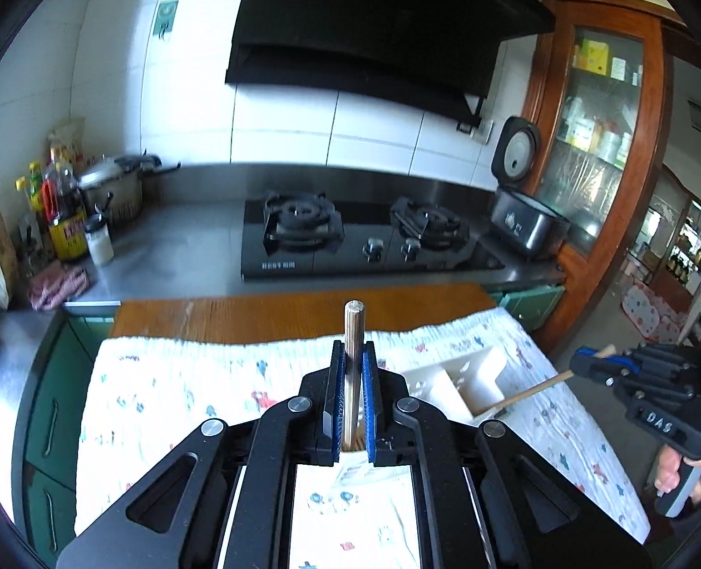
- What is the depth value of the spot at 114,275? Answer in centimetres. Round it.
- Around 45 cm.
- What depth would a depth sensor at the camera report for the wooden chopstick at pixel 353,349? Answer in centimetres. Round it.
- Maybe 11 cm.
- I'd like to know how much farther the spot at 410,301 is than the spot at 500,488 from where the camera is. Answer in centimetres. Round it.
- by 51 cm
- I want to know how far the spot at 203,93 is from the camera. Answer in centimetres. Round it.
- 62 cm.
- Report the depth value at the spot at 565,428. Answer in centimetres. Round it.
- Close to 32 cm.
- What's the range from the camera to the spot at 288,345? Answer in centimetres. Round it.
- Roughly 40 cm.
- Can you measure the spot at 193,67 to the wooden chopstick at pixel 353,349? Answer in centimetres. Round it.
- Estimated: 95 cm.
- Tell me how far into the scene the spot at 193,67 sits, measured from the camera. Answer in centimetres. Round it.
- The spot at 193,67 sits about 55 cm away.
